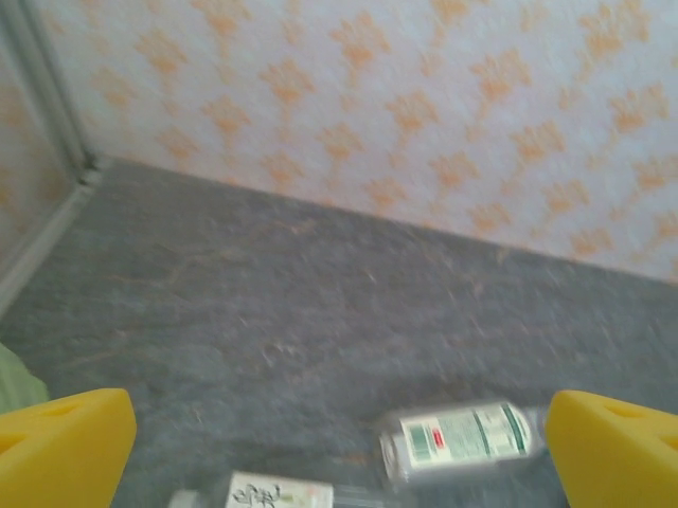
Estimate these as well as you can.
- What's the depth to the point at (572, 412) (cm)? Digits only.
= 8.4
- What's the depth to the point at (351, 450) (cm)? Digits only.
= 39.2
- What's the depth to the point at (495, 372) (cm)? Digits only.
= 46.2
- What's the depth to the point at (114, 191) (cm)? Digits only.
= 53.6
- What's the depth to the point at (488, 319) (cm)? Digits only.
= 50.3
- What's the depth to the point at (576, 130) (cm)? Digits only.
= 43.9
